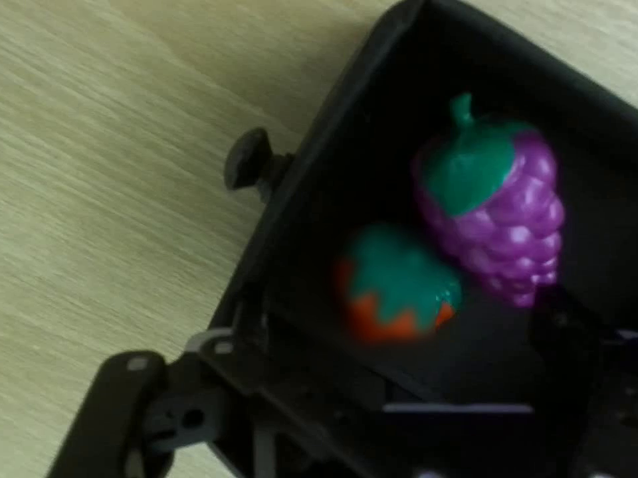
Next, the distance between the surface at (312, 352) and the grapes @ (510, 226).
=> 11.4 cm
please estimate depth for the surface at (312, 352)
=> 22.6 cm
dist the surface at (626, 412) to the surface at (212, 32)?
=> 17.5 cm
